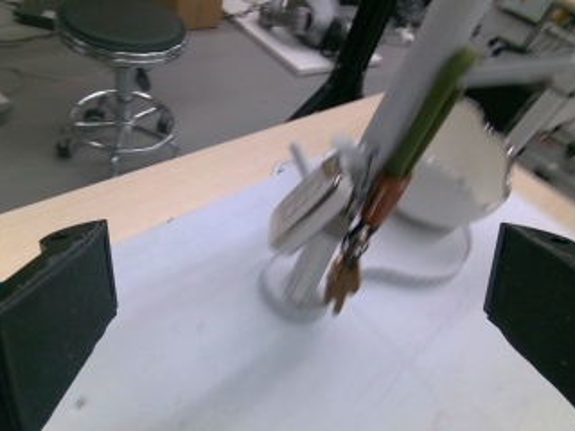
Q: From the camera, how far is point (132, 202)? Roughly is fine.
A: approx. 34 centimeters
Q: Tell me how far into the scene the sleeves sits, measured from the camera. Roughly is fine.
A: not visible
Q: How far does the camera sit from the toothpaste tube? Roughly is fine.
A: not in this picture
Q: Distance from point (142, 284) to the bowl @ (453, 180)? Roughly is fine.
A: approx. 25 centimeters
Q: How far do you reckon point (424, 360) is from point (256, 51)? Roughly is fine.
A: approx. 202 centimeters
